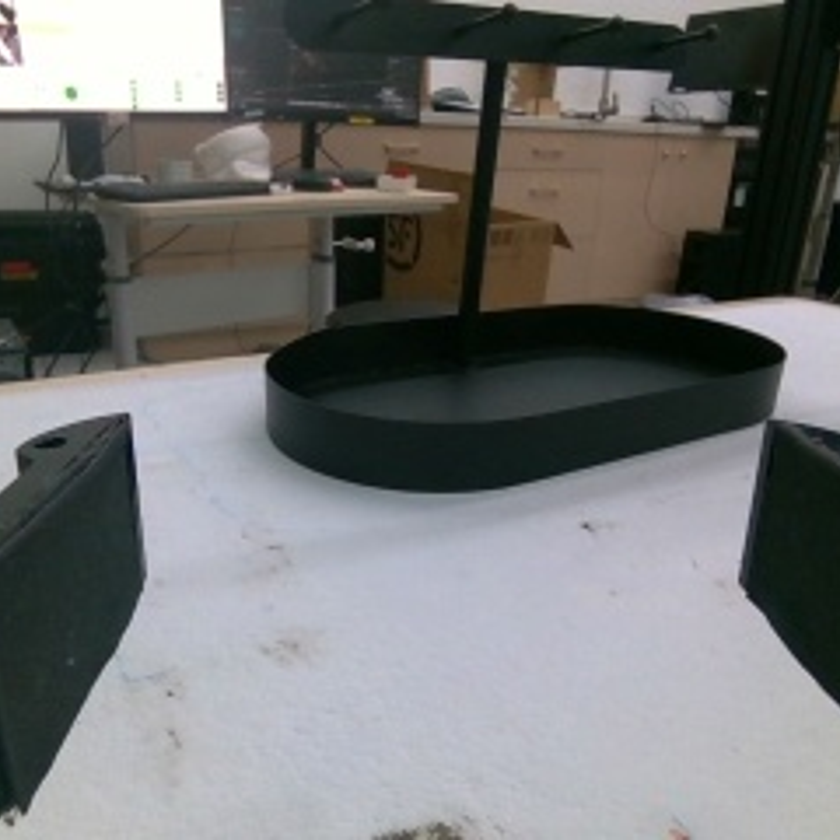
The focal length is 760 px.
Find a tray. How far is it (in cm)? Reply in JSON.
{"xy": [456, 404], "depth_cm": 42.1}
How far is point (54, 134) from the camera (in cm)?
281.2
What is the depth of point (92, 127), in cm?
169.9
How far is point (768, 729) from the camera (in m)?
0.190
